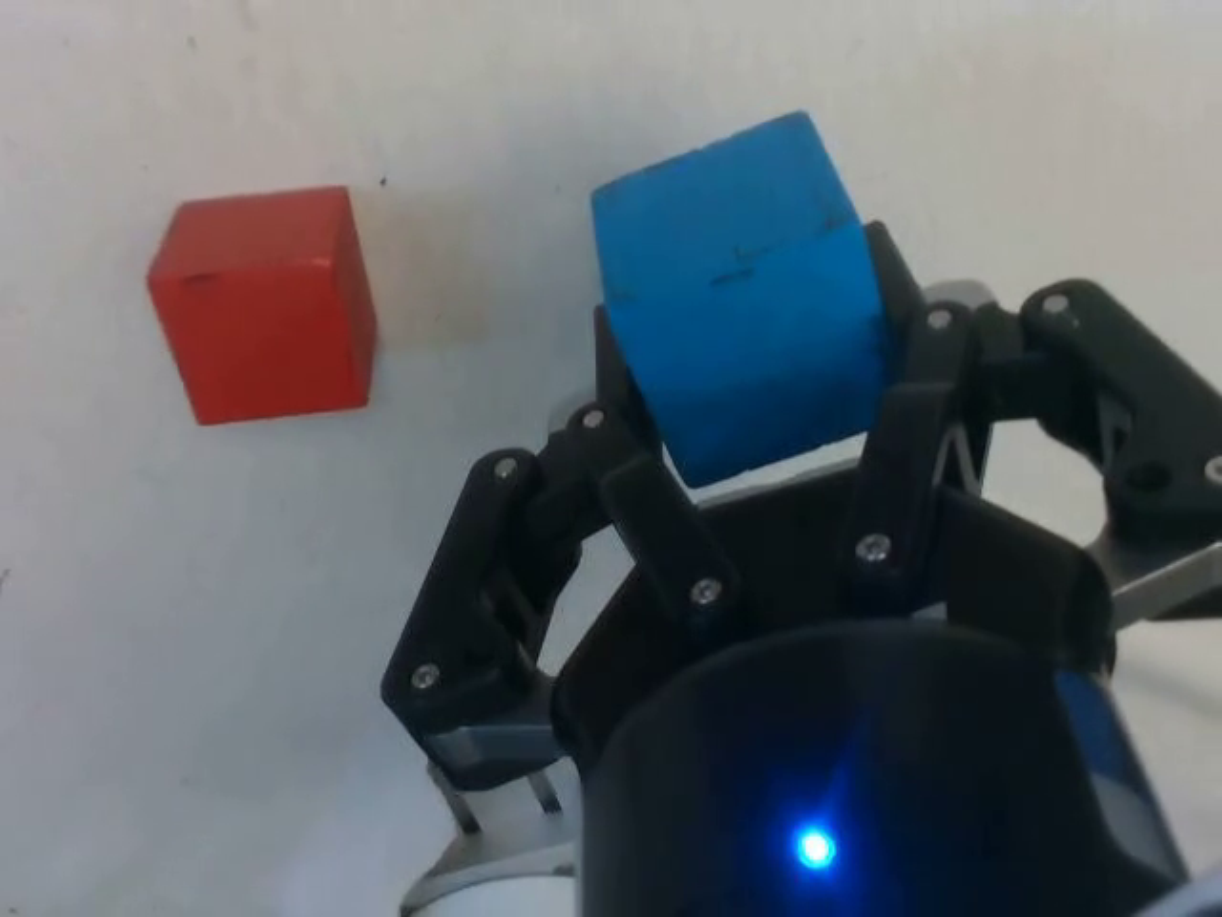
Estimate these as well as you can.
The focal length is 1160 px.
Please report the distance between the lens and the red cube. [cm] Reply in plain English. The distance between the lens and the red cube is 31.5 centimetres.
10 centimetres wide hole, the red cube pass or not
Answer yes or no. yes
